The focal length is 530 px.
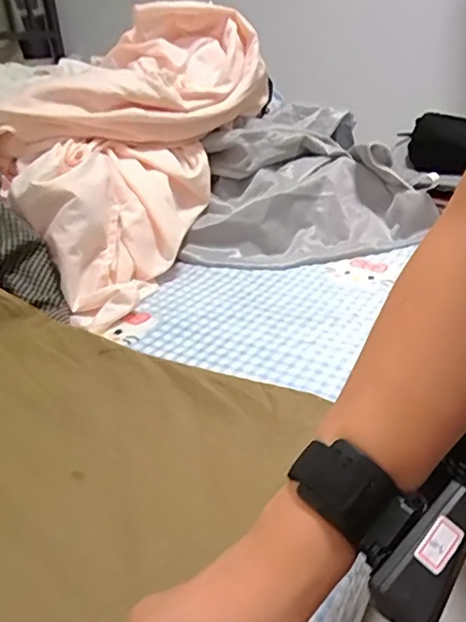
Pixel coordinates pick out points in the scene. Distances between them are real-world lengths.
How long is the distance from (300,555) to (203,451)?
0.777ft

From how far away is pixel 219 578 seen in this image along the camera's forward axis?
254 mm

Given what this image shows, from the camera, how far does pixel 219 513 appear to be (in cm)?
40.4

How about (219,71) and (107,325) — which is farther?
(219,71)

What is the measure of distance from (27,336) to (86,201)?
21.7 cm

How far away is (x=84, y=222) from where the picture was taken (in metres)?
0.731

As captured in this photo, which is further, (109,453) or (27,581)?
(109,453)

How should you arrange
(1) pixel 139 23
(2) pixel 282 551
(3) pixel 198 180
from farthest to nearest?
1. (1) pixel 139 23
2. (3) pixel 198 180
3. (2) pixel 282 551

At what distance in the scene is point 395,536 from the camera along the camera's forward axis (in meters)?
0.243

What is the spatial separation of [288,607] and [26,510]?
262 mm

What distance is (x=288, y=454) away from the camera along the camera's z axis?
17.50 inches

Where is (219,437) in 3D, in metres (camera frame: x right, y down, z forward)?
(-0.012, 0.115, 0.482)

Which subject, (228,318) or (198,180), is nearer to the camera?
(228,318)

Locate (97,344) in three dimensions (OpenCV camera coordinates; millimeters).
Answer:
(-151, 39, 616)

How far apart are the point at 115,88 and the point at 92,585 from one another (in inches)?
27.13

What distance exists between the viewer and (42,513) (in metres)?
0.414

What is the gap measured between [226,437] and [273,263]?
1.325ft

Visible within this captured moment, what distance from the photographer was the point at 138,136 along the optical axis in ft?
2.774

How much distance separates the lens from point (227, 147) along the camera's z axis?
2.960ft

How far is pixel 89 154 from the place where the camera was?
31.48 inches

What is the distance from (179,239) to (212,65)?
0.999 feet

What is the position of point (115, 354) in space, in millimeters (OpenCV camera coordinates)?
(-129, 49, 606)

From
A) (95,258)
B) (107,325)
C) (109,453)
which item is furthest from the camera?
(95,258)
